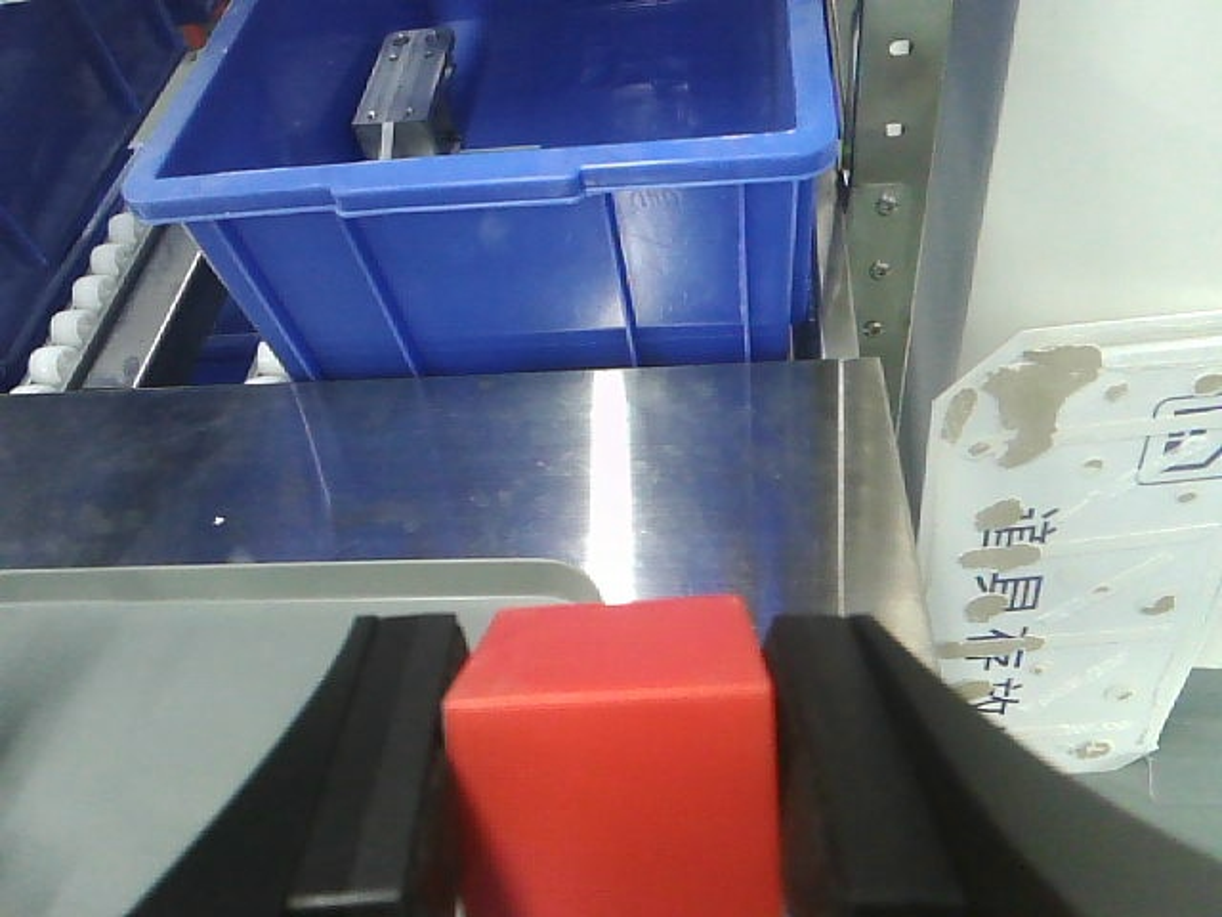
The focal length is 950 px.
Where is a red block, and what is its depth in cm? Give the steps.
Pixel: (613, 730)
Edges: (455, 770), (773, 755)
Span in pixels = √((773 - 455)² + (770 - 755)²) = 318 px
True span ≈ 3.2 cm
Distance from the camera = focal length × true span / span in pixels = 950 × 3.2 / 318 = 9.6 cm
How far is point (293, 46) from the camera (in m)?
0.638
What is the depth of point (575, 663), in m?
0.103
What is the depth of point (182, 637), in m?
0.442
